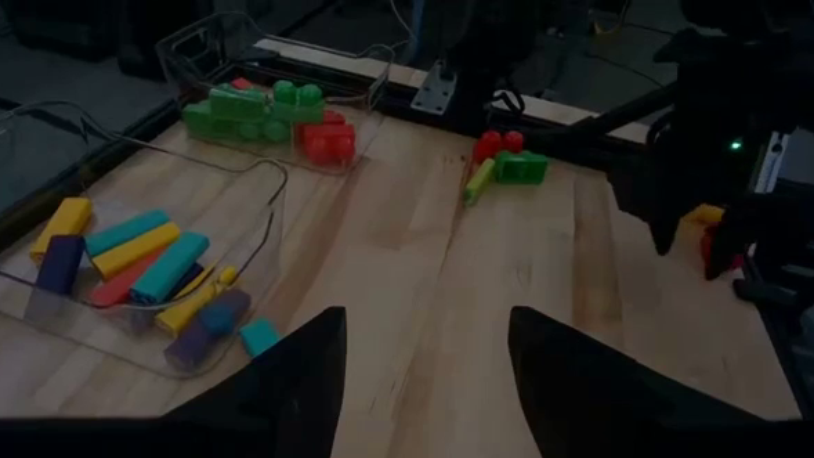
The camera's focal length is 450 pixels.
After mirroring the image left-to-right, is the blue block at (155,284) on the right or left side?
right
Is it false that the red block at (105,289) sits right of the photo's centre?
yes
